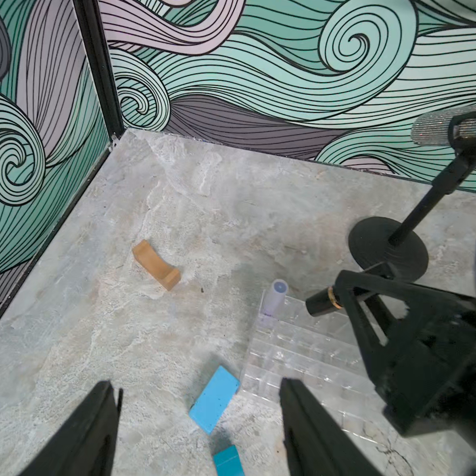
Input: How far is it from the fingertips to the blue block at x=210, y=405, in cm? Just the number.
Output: 21.8
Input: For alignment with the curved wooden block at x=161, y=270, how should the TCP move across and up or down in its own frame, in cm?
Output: left: 5.3, down: 12.7
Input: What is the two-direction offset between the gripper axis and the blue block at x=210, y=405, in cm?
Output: right: 1.2, down: 18.3
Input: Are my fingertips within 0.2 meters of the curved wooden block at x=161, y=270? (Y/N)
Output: N
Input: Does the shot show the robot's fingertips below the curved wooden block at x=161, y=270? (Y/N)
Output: Y
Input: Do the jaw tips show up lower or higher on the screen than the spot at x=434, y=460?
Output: higher
